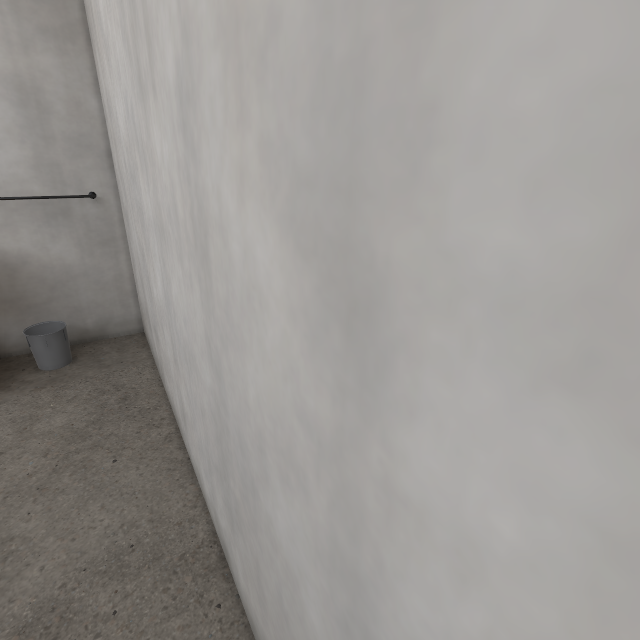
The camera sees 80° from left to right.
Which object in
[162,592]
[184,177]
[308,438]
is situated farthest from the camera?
[162,592]

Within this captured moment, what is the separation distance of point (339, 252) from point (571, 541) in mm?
262

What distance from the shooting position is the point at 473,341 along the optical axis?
23.6 centimetres

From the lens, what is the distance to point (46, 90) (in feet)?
7.463

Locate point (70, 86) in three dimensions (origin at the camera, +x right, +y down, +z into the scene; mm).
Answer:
(-1536, -1438, 2323)

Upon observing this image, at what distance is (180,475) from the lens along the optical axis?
1741mm

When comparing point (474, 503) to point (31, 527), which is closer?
point (474, 503)

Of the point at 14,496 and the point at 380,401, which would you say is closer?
the point at 380,401

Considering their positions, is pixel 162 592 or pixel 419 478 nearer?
pixel 419 478

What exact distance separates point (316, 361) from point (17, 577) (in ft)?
5.285

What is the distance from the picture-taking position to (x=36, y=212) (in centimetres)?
246.0

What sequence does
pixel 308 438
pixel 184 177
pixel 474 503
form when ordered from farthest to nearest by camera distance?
pixel 184 177 > pixel 308 438 > pixel 474 503

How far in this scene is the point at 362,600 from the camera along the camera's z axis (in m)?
0.446

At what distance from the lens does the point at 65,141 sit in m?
2.405

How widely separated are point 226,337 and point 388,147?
582mm

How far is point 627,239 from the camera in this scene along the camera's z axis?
0.158m

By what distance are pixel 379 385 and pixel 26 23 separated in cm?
303.0

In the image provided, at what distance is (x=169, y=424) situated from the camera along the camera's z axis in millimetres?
2061

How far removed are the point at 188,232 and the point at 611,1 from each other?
873 mm

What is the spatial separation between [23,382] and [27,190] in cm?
122.0

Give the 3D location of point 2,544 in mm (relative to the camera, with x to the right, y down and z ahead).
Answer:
(-1195, 845, 1421)

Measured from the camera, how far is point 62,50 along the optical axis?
2247 mm

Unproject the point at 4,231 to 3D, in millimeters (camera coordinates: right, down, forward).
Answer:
(-2018, -566, 2414)
